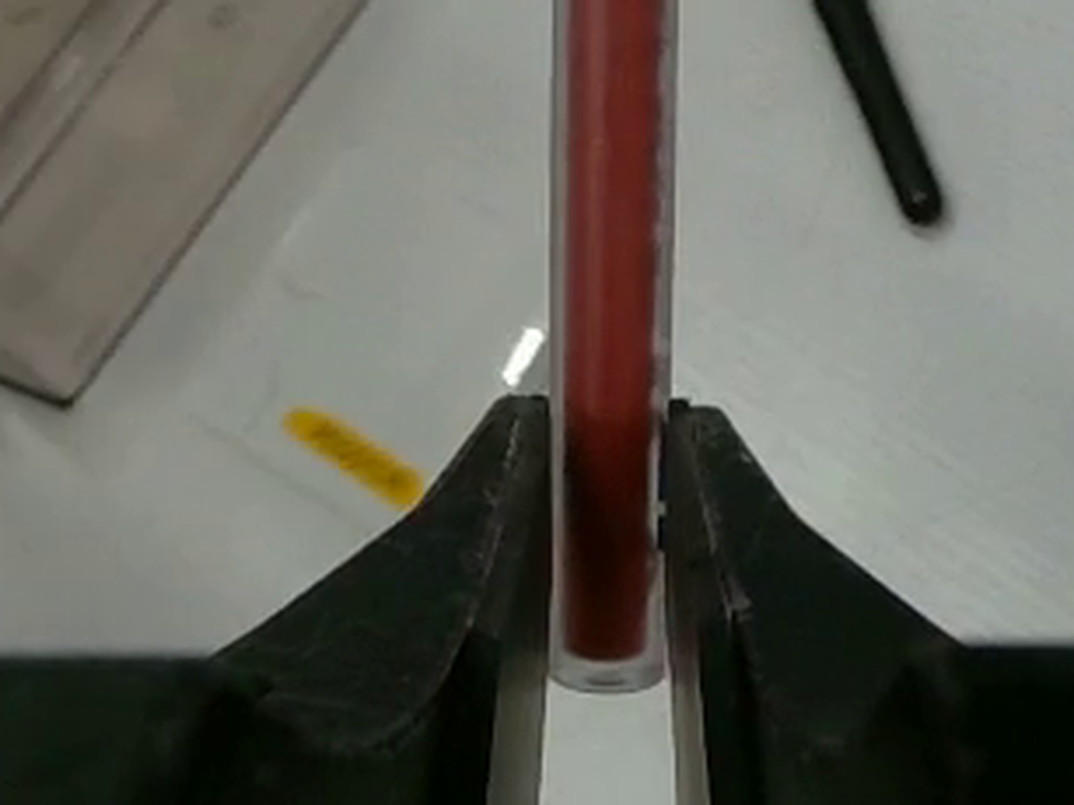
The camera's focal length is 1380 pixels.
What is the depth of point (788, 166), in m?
0.323
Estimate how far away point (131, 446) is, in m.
0.342
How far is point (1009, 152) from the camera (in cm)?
31.1
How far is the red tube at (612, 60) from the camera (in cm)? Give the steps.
Real size ~ 1.3 cm
Endpoints: (555, 60), (674, 61)
Apparent size = sqrt((674 - 555)**2 + (61 - 60)**2) = 119 px
Distance from the camera = focal length * real size / apparent size = 1380 * 1.3 / 119 = 15.1 cm
